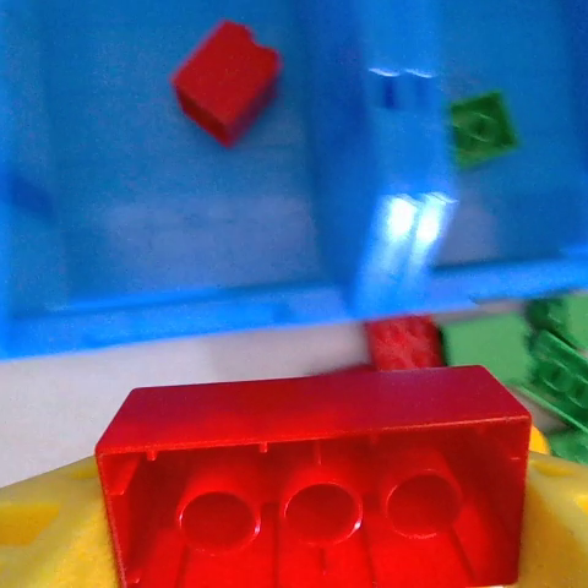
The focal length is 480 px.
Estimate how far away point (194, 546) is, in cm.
6.8
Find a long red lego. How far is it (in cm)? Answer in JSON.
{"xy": [314, 472], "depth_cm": 6.9}
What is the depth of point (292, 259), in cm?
24.1
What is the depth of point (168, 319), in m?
0.180
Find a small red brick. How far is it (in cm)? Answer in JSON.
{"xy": [227, 80], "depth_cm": 21.1}
